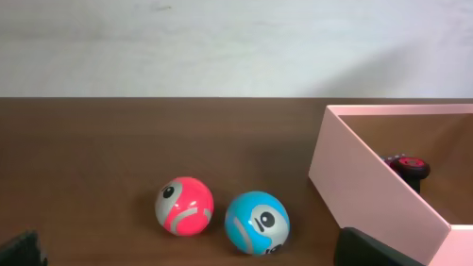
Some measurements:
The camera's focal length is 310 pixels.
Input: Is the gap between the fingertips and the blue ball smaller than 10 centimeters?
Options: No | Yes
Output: No
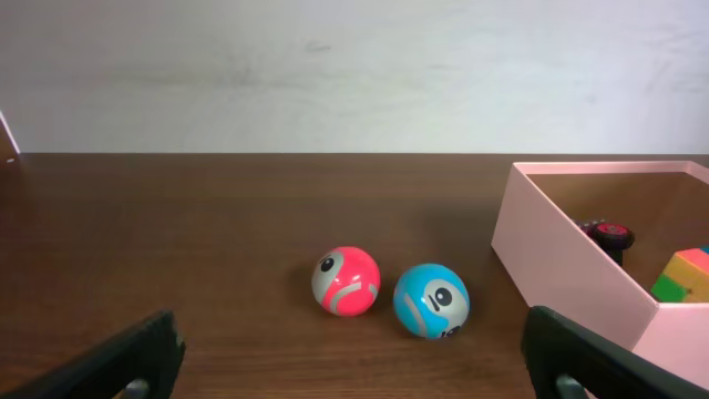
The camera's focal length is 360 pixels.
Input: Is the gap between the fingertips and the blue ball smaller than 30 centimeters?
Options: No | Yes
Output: Yes
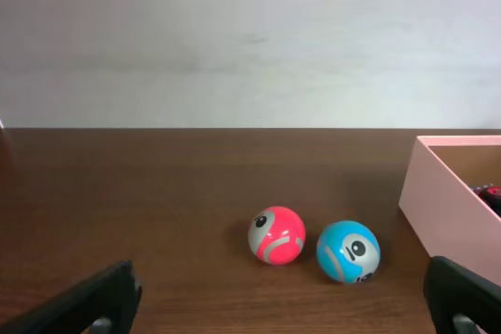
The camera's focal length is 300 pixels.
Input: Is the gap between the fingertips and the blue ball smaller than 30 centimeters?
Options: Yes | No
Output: Yes
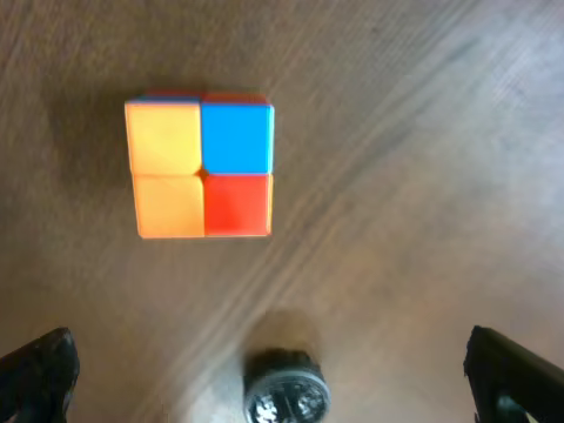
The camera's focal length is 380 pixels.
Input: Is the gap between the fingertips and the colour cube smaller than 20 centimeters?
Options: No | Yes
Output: Yes
